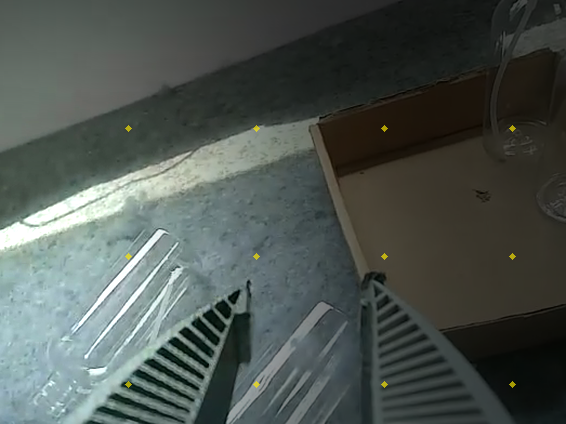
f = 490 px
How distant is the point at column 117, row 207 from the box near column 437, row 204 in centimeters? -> 22.6 centimeters.
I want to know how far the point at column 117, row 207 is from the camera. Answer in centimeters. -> 36.1 centimeters.
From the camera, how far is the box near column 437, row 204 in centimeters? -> 28.6 centimeters.
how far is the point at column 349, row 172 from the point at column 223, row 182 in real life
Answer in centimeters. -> 9.2 centimeters.
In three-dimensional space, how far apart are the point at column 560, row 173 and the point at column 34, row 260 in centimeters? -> 34.4 centimeters.
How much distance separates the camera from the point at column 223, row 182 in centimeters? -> 35.1 centimeters.
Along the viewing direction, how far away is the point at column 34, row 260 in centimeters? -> 34.5 centimeters.
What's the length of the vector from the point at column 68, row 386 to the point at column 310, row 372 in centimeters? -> 13.7 centimeters.
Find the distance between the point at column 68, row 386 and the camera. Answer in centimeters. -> 26.7 centimeters.
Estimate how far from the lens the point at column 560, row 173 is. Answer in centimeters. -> 28.0 centimeters.
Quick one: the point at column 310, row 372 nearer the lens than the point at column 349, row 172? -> Yes.
